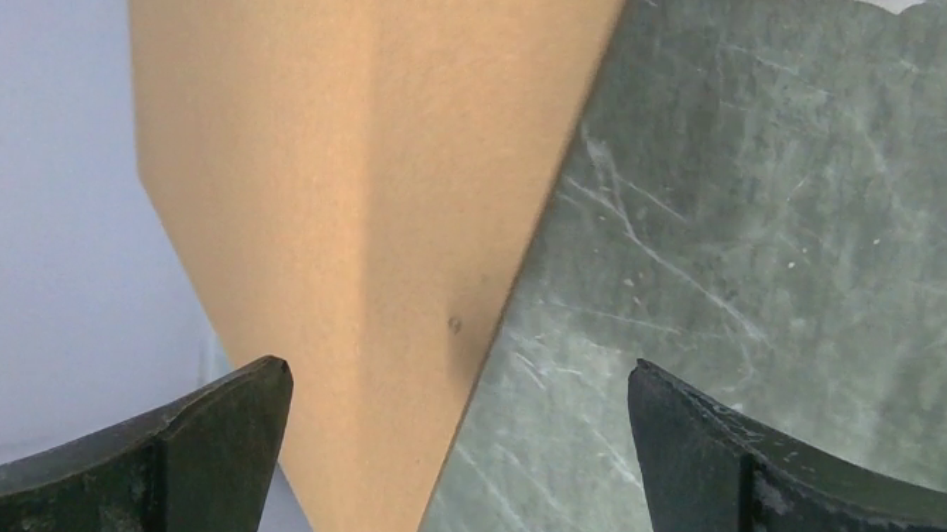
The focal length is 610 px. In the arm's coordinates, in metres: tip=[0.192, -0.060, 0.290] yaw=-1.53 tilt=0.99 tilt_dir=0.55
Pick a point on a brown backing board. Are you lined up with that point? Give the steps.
Brown backing board: pixel (364, 82)
Going straight down, the gripper lands at: (745, 300)
Gap right in the image ≈ -0.048 m
Gap up in the image ≈ 0.078 m
Image right, in the arm's axes = (cos(yaw), sin(yaw)) = (cos(-1.53), sin(-1.53)) = (0.041, -0.999)
Image up, in the arm's axes = (-sin(yaw), cos(yaw)) = (0.999, 0.041)
Move = gap right * image right + gap up * image up = -0.048 * (0.041, -0.999) + 0.078 * (0.999, 0.041) = (0.076, 0.051) m
Goal = tip + move = (0.192, -0.060) + (0.076, 0.051) = (0.268, -0.009) m
Length of the move = sqrt(0.076^2 + 0.051^2) = 0.092 m
Lined up (within 0.02 m)? 0.092 >= 0.02, so no
